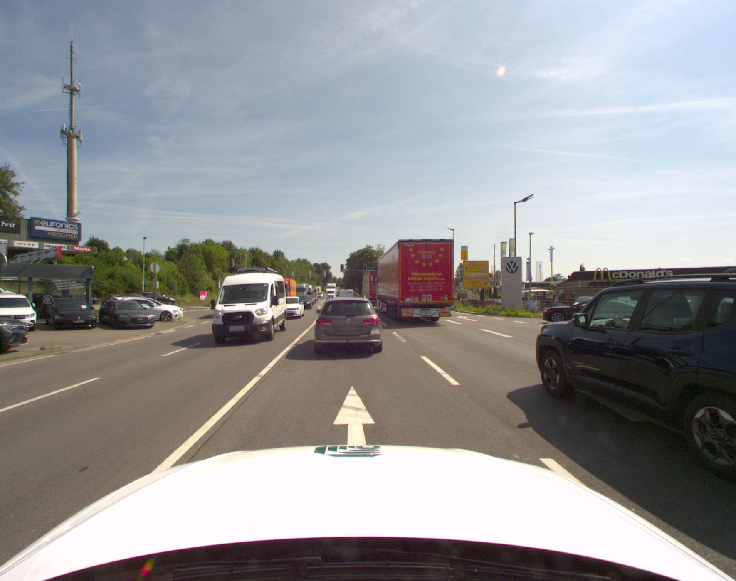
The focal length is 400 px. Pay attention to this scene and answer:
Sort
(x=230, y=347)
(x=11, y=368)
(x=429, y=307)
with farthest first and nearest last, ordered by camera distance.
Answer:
(x=429, y=307) → (x=230, y=347) → (x=11, y=368)

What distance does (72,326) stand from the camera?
1856cm

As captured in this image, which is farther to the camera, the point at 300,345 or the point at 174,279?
the point at 174,279

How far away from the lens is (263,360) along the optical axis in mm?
9206

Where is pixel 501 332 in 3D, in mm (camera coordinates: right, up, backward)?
(4840, -1538, -15185)

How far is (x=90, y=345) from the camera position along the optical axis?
1422 cm

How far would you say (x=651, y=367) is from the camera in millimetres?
4088

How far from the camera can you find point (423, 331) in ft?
52.4

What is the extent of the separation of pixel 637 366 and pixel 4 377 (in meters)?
11.1

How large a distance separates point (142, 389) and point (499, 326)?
14.8m

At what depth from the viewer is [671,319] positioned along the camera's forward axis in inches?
173

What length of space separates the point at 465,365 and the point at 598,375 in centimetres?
375

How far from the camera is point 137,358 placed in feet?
34.7

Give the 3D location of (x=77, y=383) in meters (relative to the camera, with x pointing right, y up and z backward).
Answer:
(-5.60, -1.77, -7.37)

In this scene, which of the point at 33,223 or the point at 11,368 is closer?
the point at 11,368

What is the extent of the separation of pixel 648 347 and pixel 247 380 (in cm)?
586

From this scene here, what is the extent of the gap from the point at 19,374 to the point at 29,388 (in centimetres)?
201

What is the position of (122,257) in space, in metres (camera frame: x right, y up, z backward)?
(-35.17, 4.68, -55.15)

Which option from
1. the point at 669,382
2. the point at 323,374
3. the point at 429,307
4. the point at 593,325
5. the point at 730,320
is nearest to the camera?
the point at 730,320

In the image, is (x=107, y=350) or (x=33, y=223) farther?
(x=33, y=223)

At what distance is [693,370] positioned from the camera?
3649 millimetres

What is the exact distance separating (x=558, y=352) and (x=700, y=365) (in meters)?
2.31

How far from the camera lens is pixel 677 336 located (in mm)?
3866
